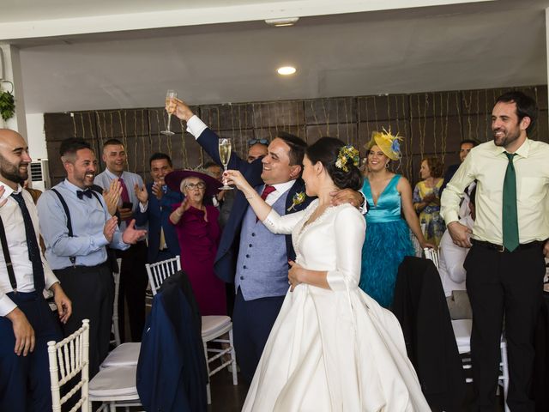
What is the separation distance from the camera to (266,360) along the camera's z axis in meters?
2.19

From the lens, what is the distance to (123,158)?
189 inches

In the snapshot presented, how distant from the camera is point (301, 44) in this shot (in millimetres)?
4984

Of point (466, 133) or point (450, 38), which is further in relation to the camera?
point (466, 133)

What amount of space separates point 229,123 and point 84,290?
543 centimetres

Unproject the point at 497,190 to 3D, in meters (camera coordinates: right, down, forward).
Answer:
(1.27, -0.09, 2.93)

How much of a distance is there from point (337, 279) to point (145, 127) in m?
6.83

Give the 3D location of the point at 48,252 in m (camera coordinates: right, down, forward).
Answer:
(-1.40, 0.29, 3.19)

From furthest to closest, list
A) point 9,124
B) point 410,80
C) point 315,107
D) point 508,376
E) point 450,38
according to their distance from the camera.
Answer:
point 315,107
point 410,80
point 450,38
point 9,124
point 508,376

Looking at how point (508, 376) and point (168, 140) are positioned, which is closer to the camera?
point (508, 376)

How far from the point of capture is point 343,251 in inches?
80.7

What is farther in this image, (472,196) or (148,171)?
(148,171)

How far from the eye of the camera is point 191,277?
4.20m

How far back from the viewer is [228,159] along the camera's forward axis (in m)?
2.56

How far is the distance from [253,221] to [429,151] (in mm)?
6101

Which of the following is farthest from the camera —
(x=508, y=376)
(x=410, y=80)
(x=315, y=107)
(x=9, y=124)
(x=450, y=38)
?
(x=315, y=107)

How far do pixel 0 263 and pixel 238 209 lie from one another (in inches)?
45.3

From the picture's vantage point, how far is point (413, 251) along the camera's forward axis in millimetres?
3668

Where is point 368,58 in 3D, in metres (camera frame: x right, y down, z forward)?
(1.04, -1.63, 5.68)

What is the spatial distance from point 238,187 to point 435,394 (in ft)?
4.74

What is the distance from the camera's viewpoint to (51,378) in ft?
6.77

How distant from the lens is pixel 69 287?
313 cm

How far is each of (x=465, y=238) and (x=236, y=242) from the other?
52.4 inches
